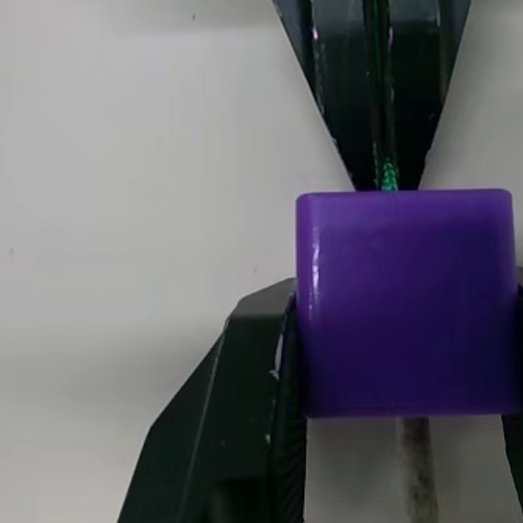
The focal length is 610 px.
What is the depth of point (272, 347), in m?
0.07
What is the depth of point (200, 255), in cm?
10.7
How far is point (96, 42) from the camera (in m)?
0.12
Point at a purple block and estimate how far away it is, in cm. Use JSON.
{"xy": [405, 273], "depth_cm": 7.8}
